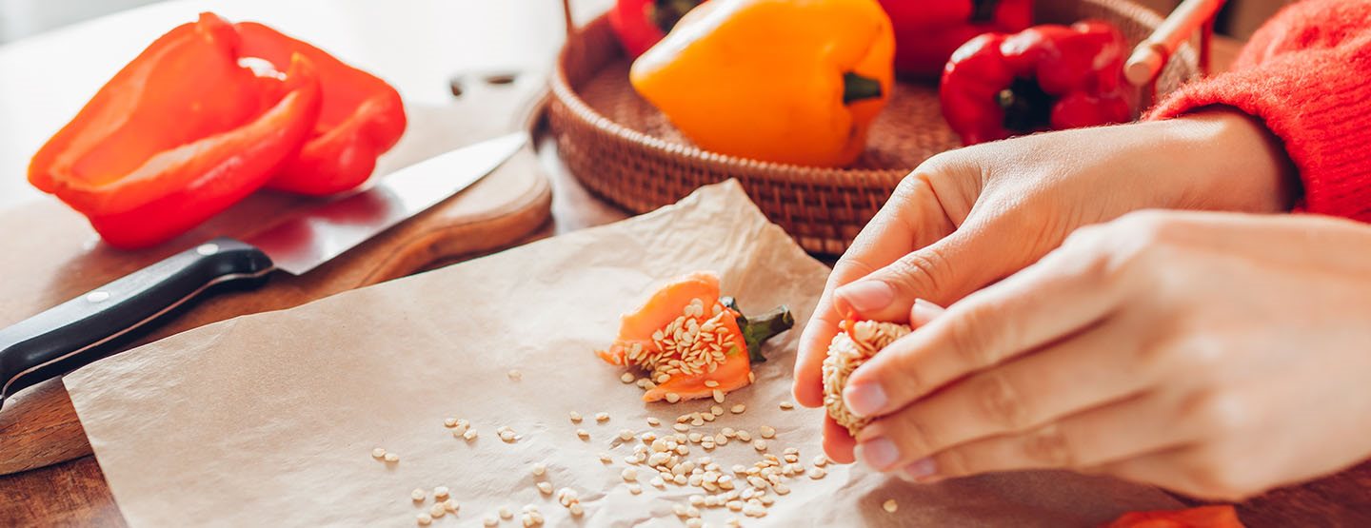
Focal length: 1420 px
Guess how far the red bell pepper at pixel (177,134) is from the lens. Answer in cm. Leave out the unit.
54.0
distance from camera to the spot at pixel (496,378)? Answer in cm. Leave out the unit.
44.7
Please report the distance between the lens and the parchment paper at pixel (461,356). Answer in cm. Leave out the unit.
45.4
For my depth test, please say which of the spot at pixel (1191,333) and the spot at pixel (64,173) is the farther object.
spot at pixel (64,173)
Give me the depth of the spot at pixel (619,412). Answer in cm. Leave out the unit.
43.8
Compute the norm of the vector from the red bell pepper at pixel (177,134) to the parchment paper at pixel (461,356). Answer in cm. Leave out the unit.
16.8
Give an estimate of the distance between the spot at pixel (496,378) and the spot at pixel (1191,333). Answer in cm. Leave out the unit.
22.4
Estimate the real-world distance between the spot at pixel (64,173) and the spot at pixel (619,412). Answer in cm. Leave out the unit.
21.3
